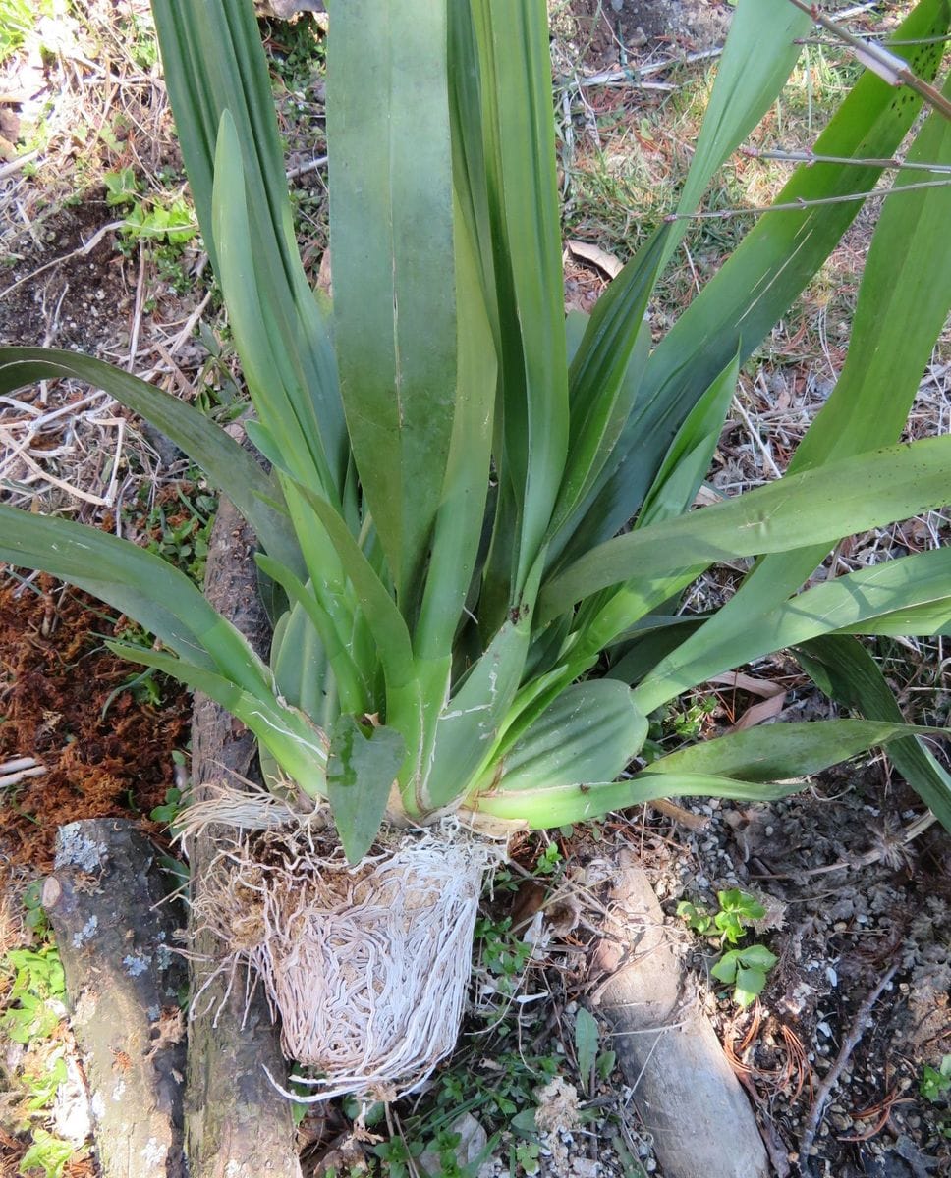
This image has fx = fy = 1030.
Q1. Is the width of the small green sprout @ (731, 933) above 10 centimeters? Write 1 for yes and 0 for no.
A1. 0

Q2. Guess how far the dried root @ (353, 944) is from the lens.
A2. 48.3 centimeters.

Q3. what length is the small green sprout @ (731, 933)
A3. 6.0 centimeters.

Q4. how long the thin branch @ (839, 1067) in real life
A4. 11.9 centimeters.

Q5. The dried root @ (353, 944) — how wide is it in reality?
A5. 12.4 centimeters.

Q6. Which of the thin branch @ (839, 1067) and the green strap-shaped leaf @ (460, 461) is the camera farther from?
A6. The thin branch.

Q7. i need the depth for the small green sprout @ (731, 933)
A7. 55.4 centimeters.

